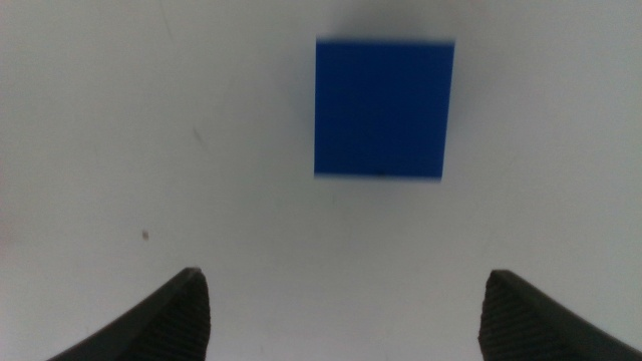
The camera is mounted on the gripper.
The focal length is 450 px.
How far off is the blue cube at (382, 78) from whoever took this picture? Tell me briefly.
Maybe 0.168 meters.
Ignore everything else; how wide is the blue cube at (382, 78)? Tell me briefly.
About 0.050 meters, judging by the image.
